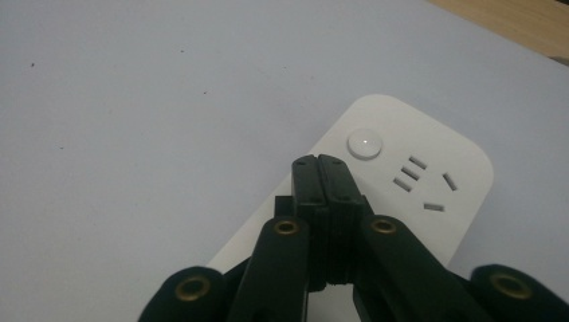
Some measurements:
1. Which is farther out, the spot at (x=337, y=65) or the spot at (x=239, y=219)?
The spot at (x=337, y=65)
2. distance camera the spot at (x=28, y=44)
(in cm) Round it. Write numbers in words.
Twenty-one centimetres
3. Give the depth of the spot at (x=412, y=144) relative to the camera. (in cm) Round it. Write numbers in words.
Thirteen centimetres
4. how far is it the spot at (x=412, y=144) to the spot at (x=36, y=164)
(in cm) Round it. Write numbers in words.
Twenty centimetres
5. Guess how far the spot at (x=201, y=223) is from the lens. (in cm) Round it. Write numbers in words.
Fourteen centimetres
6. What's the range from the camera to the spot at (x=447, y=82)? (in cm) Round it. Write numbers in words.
Eighteen centimetres
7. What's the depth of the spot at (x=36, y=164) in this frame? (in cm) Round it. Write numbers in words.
Sixteen centimetres
